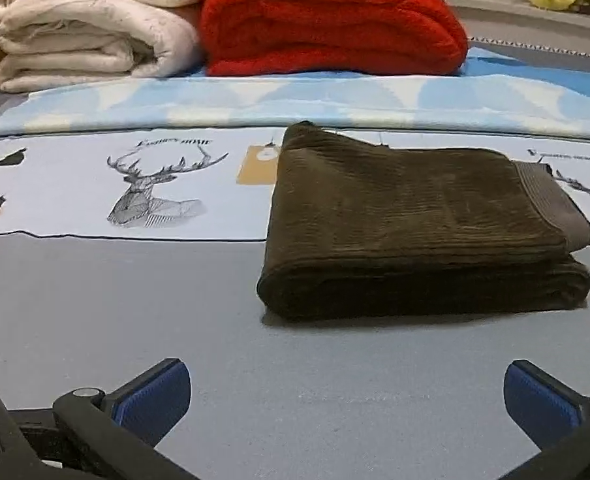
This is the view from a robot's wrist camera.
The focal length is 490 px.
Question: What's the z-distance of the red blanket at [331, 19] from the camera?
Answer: It's 0.91 m away.

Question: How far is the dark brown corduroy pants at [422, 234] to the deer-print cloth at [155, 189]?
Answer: My estimate is 0.36 m.

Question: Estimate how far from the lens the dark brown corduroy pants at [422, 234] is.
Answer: Around 0.40 m.

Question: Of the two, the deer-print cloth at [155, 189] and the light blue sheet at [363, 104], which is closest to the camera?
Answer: The deer-print cloth, by the look of it.

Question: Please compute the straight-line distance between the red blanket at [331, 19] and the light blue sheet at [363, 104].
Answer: The distance is about 0.22 m.

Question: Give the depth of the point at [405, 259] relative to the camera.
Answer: The depth is 0.38 m.

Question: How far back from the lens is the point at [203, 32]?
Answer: Estimated at 0.96 m.

